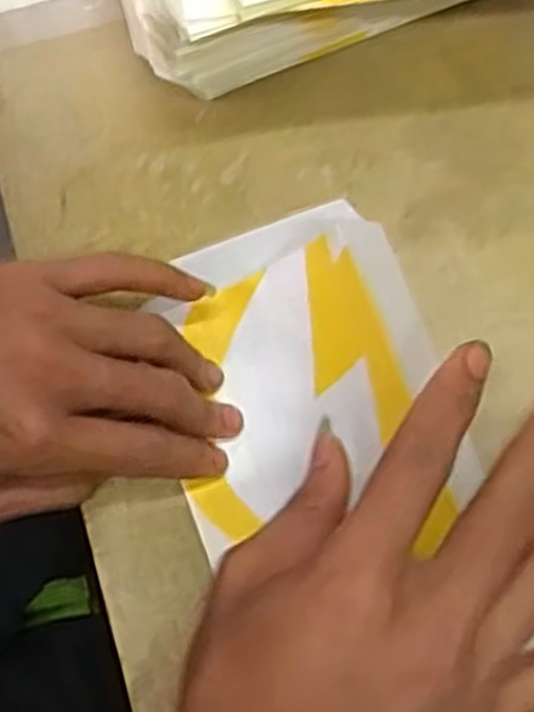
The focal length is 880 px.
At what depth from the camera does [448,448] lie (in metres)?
0.272

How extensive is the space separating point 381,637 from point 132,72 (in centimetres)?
25.5

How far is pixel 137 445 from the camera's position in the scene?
1.034 feet

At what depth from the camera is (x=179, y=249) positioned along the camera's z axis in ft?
1.214

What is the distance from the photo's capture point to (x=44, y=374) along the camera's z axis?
0.959 ft

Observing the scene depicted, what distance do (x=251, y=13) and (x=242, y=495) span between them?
186 millimetres

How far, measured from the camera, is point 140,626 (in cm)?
35.3

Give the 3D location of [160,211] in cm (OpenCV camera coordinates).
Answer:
(-4.6, -6.3, 37.2)

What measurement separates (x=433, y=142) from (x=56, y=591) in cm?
35.1

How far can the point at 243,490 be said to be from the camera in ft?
1.182

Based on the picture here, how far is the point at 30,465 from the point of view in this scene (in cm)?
29.5

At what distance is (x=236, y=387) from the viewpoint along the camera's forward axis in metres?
0.366

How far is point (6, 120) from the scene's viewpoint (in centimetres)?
37.4

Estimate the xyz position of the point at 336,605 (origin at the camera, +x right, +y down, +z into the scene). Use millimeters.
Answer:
(17, 65, 249)

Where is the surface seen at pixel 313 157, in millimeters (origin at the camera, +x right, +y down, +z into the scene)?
(20, -87, 377)

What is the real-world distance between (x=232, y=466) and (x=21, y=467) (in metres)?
0.096

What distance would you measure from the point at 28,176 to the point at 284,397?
0.479 feet

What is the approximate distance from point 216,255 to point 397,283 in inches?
3.21
